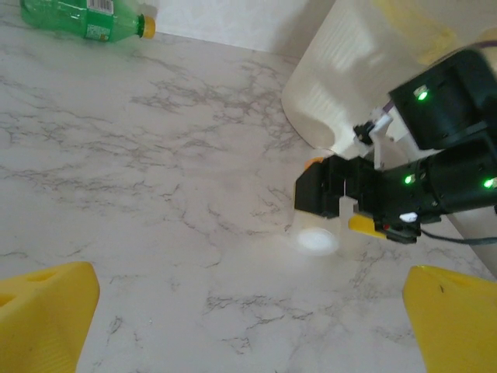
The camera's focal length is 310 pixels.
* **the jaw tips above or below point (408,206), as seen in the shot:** Below.
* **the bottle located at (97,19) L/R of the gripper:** Left.
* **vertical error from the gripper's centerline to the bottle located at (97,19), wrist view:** 6.7 centimeters up.
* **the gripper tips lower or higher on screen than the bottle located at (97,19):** Lower.
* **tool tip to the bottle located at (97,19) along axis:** 37.2 centimeters.
